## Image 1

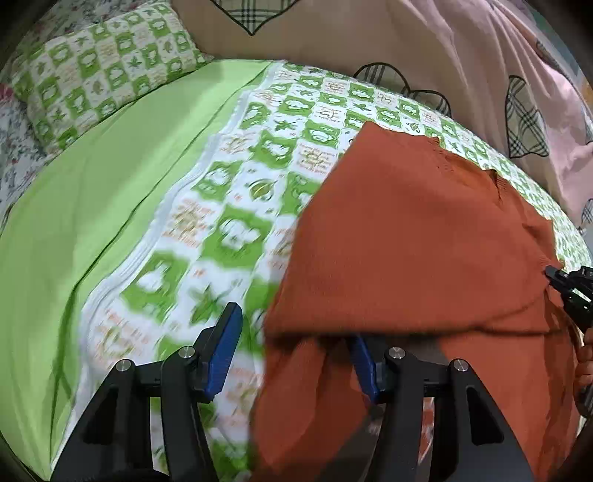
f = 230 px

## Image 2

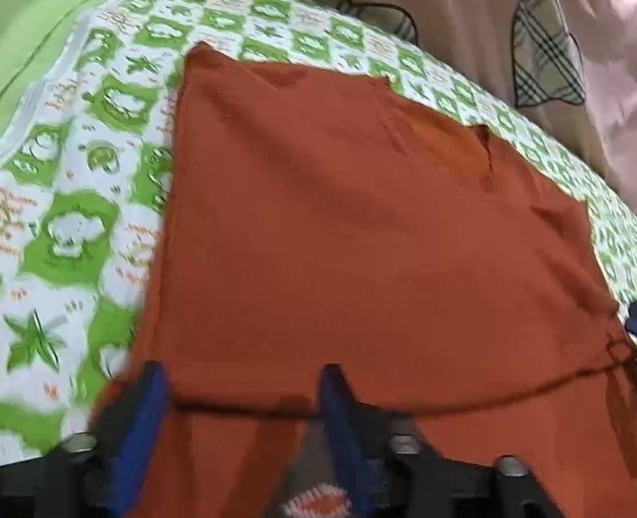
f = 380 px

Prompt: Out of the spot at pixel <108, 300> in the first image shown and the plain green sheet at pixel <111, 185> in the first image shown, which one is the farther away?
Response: Looks like the plain green sheet at pixel <111, 185> in the first image shown.

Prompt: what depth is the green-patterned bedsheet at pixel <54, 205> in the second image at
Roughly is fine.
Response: Estimated at 5 in.

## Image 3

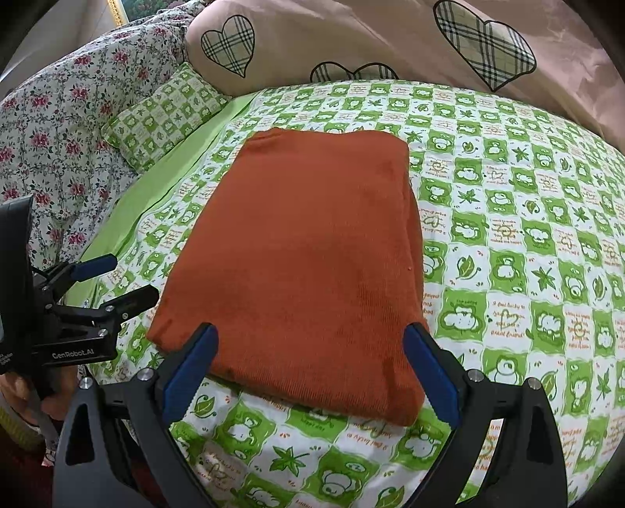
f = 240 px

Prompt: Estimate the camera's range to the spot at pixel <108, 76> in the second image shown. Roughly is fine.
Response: Estimated at 7 in.

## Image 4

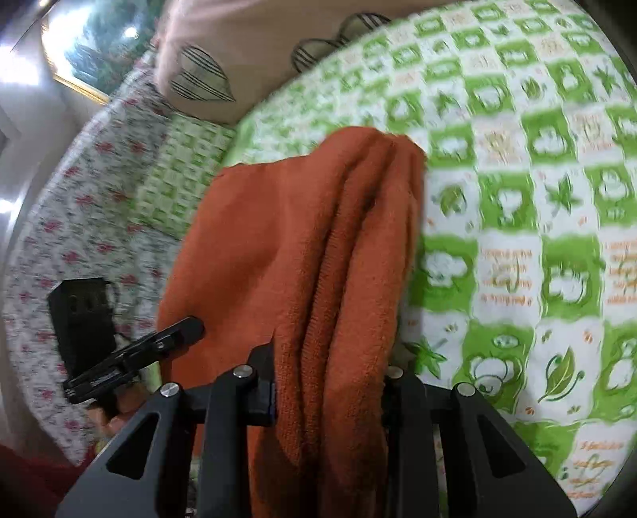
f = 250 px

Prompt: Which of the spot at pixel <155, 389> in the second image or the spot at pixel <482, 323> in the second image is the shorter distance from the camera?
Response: The spot at pixel <155, 389> in the second image is the nearer one.

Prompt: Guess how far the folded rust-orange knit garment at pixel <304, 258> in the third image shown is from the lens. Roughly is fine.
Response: 7 in, roughly.

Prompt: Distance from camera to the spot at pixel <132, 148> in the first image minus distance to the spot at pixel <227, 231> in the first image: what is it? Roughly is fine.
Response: About 1 in further away.

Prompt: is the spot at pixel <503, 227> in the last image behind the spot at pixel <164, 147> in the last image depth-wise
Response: No.

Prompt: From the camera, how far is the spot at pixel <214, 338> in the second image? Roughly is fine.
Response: I'd say 5 in.

